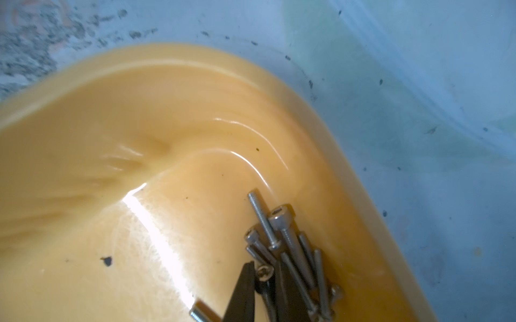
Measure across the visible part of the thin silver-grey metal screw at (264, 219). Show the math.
Actual span ≈ 3.5 cm
Endpoints: (252, 191), (277, 248)
Span in pixels = sqrt((277 - 252)^2 + (248 - 191)^2) = 62 px
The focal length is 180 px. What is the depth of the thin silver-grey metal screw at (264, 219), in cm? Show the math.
Depth = focal length * actual span / span in pixels = 180 * 3.5 / 62 = 10.2 cm
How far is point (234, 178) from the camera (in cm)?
10.7
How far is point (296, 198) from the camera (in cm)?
11.1
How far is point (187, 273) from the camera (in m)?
0.105
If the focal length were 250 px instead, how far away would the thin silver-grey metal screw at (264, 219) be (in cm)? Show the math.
Depth = focal length * actual span / span in pixels = 250 * 3.5 / 62 = 14.1 cm
